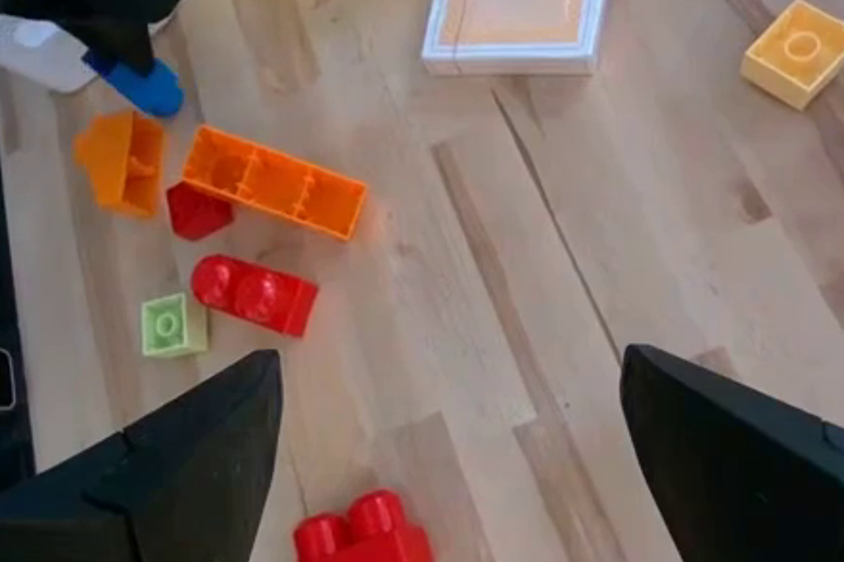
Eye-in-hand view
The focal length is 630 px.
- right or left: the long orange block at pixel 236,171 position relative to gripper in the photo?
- left
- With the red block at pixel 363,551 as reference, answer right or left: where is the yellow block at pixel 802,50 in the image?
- right
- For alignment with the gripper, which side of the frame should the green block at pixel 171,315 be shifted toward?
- right
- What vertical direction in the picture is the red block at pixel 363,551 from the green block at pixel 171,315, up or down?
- down
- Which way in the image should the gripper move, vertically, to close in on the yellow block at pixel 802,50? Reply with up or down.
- up
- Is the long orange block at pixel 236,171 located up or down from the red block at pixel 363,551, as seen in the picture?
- up
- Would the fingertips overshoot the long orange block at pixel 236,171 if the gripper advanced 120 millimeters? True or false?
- false
